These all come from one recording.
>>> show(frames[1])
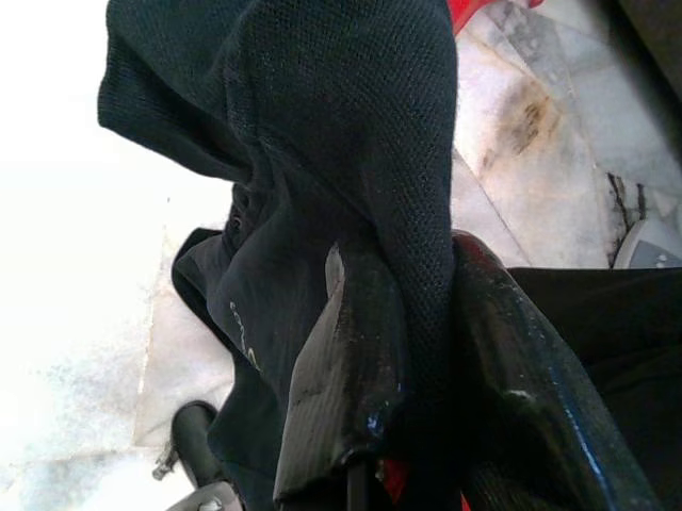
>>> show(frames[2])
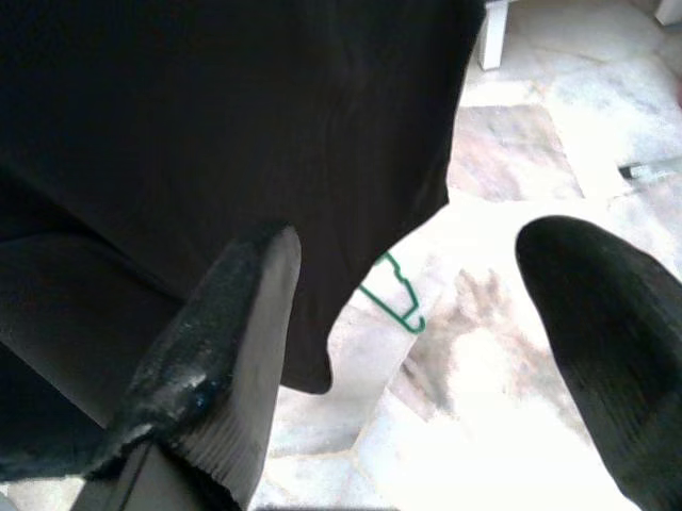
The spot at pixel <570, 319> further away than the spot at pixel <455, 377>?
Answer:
no
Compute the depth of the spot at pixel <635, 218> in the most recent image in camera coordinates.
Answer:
Looks like 68.4 cm.
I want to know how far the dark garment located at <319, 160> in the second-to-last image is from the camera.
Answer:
It's 9.2 cm away.
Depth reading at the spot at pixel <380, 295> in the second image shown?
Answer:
Roughly 70.5 cm.
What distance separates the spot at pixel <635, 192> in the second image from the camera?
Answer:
It's roughly 70.5 cm from the lens.
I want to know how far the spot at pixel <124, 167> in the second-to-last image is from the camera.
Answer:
Somewhere near 55.2 cm.
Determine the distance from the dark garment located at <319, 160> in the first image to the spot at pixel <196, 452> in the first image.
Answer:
Somewhere around 54.6 cm.
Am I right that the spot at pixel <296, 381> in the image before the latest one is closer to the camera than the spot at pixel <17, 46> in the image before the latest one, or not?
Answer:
yes
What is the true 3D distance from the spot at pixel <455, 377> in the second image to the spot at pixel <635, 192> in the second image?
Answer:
Looks like 43.2 cm.
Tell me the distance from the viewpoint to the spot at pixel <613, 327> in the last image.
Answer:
The camera is 6.6 cm from the spot at pixel <613, 327> in the last image.
